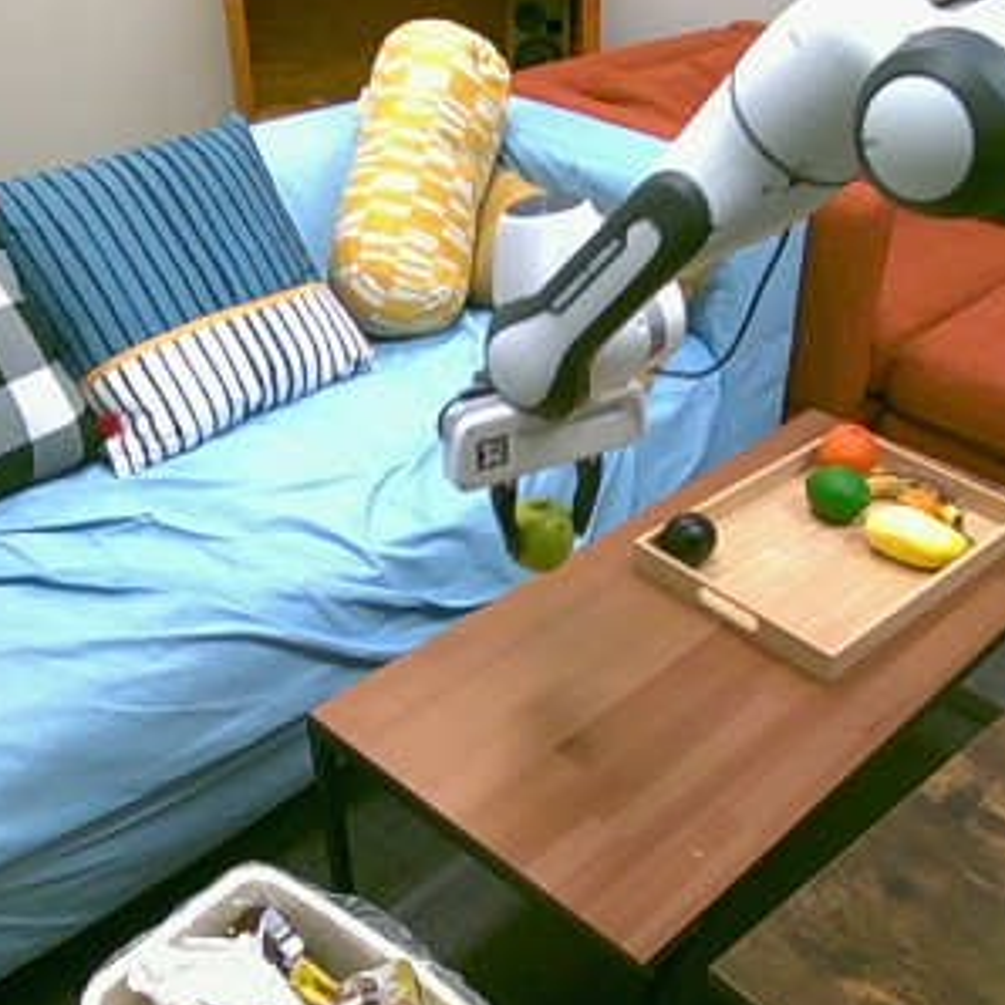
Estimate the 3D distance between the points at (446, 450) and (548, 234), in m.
0.219
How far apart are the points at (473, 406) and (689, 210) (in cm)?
34.1
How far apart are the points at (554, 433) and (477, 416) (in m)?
0.082
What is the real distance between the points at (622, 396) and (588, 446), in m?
0.057
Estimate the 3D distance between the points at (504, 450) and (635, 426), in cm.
13.8
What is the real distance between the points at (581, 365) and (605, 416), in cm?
24.4
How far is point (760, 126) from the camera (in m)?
0.873
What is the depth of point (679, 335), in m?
1.109
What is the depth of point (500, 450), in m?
1.210
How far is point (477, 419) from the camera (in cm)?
118.1
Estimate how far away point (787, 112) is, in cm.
85.7
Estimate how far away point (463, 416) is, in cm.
118.5
